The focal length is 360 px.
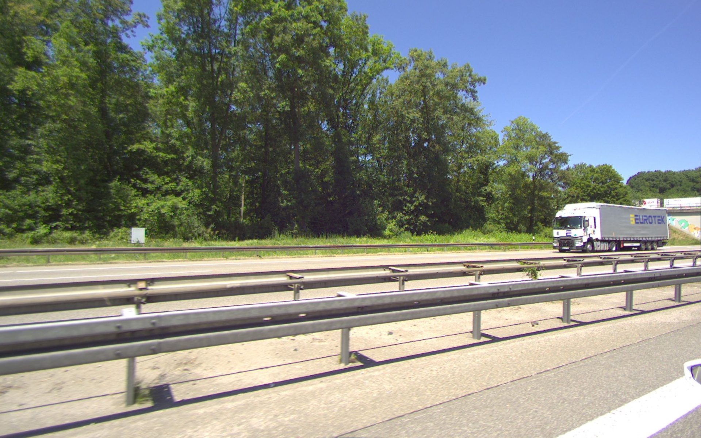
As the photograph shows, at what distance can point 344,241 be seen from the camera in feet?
97.9

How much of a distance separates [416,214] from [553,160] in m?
25.8

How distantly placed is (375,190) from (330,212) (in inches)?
301

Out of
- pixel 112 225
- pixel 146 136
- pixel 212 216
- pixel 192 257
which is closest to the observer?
pixel 192 257

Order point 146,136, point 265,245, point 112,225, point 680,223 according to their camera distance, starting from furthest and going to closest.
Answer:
point 680,223 > point 146,136 > point 112,225 > point 265,245

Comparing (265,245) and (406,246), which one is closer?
(265,245)

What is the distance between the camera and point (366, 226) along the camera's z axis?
143 ft

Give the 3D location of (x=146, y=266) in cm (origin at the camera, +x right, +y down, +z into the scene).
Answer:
(-827, 175, 1443)

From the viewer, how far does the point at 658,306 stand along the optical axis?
6787 mm

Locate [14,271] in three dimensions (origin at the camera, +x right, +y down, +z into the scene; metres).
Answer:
(-12.22, 1.71, 12.98)

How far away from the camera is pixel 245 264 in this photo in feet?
51.9

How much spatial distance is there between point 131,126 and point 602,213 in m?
45.8

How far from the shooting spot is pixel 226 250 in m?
24.4

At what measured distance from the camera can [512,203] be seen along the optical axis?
60549 mm

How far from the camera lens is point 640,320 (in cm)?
579

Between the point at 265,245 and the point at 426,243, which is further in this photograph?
the point at 426,243

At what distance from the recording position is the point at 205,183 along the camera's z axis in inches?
1397

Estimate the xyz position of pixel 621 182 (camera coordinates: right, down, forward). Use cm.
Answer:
(5411, -757, 7245)

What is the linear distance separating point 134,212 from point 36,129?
29.9ft

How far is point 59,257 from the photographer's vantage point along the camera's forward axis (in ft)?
63.9

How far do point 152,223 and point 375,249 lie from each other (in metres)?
20.7

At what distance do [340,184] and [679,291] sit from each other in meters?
36.0

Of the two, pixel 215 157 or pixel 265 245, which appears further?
pixel 215 157
